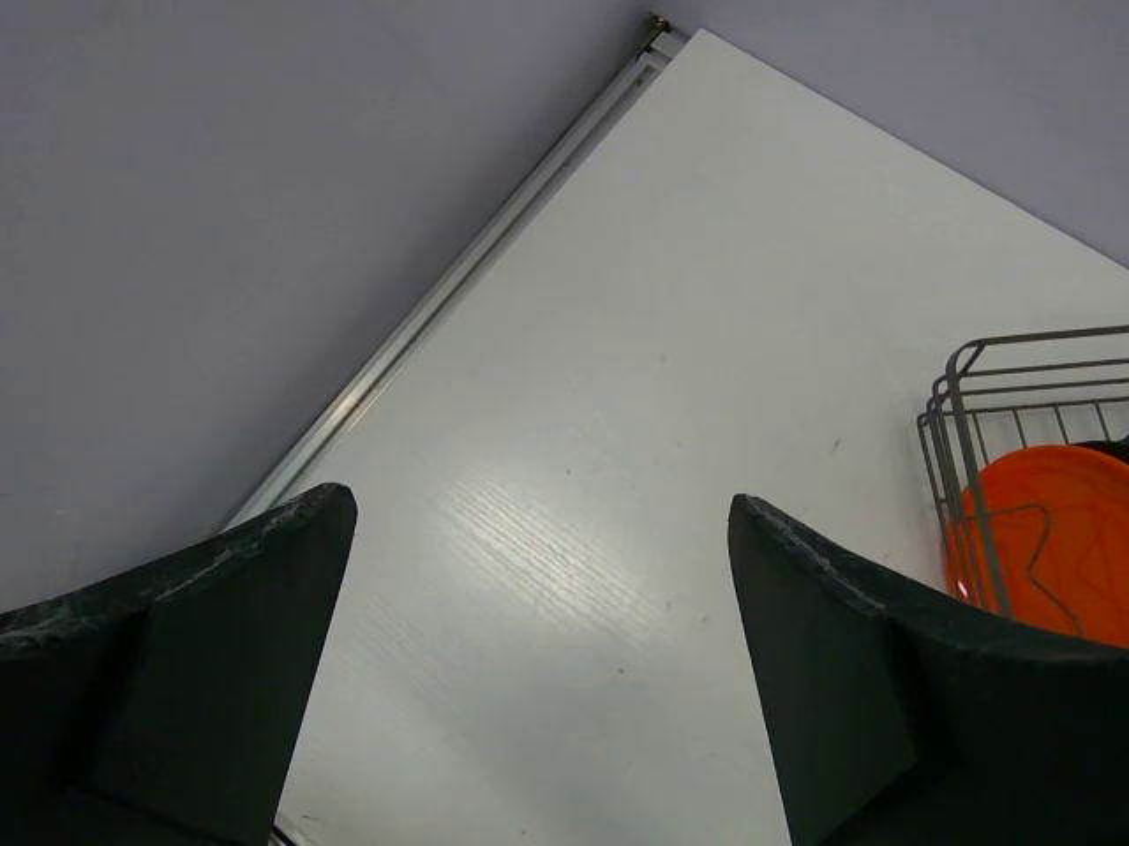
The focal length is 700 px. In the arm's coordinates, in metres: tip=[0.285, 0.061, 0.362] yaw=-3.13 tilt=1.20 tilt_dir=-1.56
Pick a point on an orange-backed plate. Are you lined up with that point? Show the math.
Orange-backed plate: pixel (1050, 538)
Where the gripper would land if lowered vertically: (550, 609)
Gap right in the picture ≈ 0.299 m
Gap up in the picture ≈ 0.039 m
Picture right, in the arm's axes = (cos(yaw), sin(yaw)) = (cos(-3.13), sin(-3.13)) = (-1.000, -0.012)
Picture up, in the arm's axes = (-sin(yaw), cos(yaw)) = (0.012, -1.000)
Move = gap right × picture right + gap up × picture up = 0.299 × (-1.000, -0.012) + 0.039 × (0.012, -1.000) = (-0.299, -0.043) m
New position = tip + move = (0.285, 0.061) + (-0.299, -0.043) = (-0.014, 0.018) m
Distance to move = √((-0.299)² + (-0.043)²) = 0.302 m
Lined up (within 0.02 m)? 0.302 ≥ 0.02, so no
